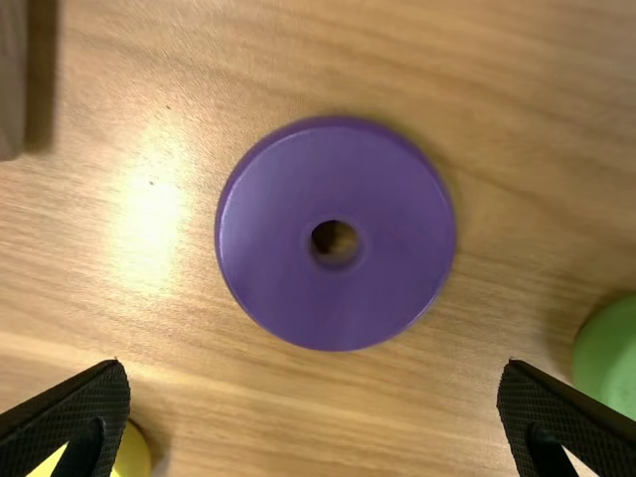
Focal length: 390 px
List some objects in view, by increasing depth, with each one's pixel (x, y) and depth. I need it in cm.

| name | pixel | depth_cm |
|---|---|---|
| purple ring | [364, 174] | 11.2 |
| green round block | [604, 364] | 12.6 |
| yellow round block | [133, 458] | 15.4 |

